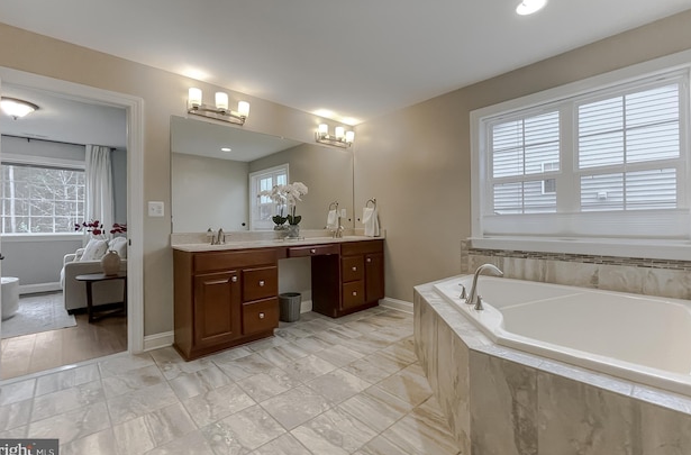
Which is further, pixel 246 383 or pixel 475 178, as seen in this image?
pixel 475 178

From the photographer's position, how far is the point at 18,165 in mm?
4511

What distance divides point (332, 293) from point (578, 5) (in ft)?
9.77

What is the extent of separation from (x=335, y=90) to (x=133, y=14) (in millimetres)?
1659

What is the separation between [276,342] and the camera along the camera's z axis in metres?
2.59

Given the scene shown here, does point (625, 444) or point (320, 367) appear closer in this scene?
point (625, 444)

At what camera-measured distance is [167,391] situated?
1.81 metres

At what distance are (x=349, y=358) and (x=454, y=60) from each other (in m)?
2.50

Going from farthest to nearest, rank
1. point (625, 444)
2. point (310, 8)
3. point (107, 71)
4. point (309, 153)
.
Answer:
point (309, 153) → point (107, 71) → point (310, 8) → point (625, 444)

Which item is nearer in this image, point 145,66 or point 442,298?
point 442,298

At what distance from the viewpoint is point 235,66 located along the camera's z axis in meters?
2.45

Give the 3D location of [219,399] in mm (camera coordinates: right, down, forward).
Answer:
(-738, 1009, 1735)

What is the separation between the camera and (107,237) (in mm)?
4836

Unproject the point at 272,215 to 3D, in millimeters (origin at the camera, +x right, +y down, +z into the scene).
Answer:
(-797, -135, 3234)

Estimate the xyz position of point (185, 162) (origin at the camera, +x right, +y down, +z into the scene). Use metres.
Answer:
(-1.43, -0.58, 2.64)

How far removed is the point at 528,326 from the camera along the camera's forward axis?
2.06 m

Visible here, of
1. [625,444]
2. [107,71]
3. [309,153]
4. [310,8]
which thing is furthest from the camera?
[309,153]

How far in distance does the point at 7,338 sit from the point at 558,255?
4.73 meters

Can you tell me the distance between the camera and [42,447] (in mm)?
1340

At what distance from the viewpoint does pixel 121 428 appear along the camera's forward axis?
4.84 ft

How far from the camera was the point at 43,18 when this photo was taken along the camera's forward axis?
1840 millimetres

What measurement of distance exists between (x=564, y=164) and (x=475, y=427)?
2.12 meters

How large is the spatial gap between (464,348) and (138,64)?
304 cm
